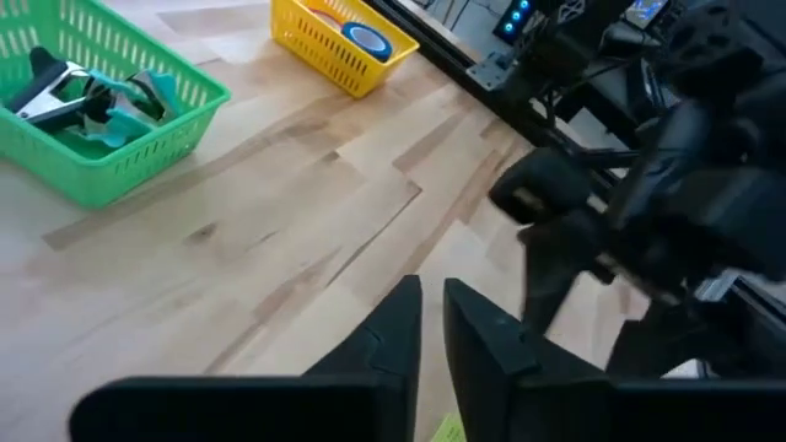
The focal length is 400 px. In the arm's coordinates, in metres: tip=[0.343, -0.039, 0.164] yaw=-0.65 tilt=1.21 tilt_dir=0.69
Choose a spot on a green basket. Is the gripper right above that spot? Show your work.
Green basket: pixel (91, 104)
Where the gripper would land: below the image
Offset right in the image ≈ -0.174 m
Offset up in the image ≈ 0.198 m
Image right, in the arm's axes = (cos(yaw), sin(yaw)) = (cos(-0.65), sin(-0.65)) = (0.796, -0.605)
Image up, in the arm's axes = (-sin(yaw), cos(yaw)) = (0.605, 0.796)
Move = offset right × image right + offset up × image up = -0.174 × (0.796, -0.605) + 0.198 × (0.605, 0.796) = (-0.019, 0.263) m
New position = tip + move = (0.343, -0.039) + (-0.019, 0.263) = (0.324, 0.224) m
Distance to move = √((-0.019)² + 0.263²) = 0.264 m
Lined up (within 0.02 m)? 0.264 ≥ 0.02, so no
